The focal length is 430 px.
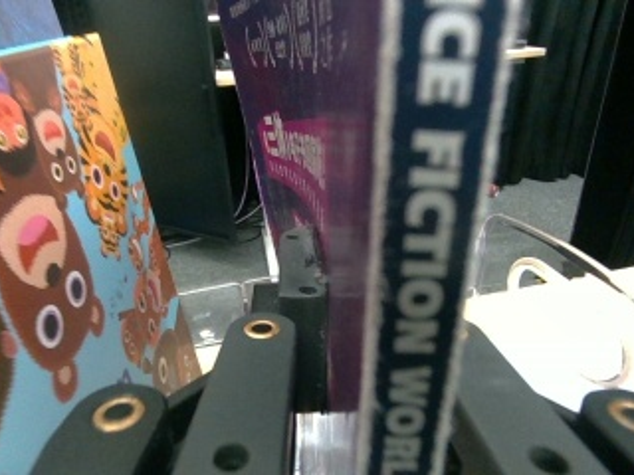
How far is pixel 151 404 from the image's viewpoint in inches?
2.40

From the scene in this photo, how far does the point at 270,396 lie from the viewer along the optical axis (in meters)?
0.061

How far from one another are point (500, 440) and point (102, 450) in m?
0.051

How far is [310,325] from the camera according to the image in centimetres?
8.5

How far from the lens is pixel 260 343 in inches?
2.85

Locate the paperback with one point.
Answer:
(436, 189)

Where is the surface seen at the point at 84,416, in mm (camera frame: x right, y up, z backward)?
(-33, -25, -58)

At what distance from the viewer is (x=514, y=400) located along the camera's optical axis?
63 millimetres

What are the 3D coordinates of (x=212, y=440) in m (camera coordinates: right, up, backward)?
(-0.013, -0.025, -0.053)

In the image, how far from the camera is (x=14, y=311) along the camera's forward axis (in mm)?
123

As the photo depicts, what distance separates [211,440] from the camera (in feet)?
0.172

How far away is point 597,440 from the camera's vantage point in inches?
2.45
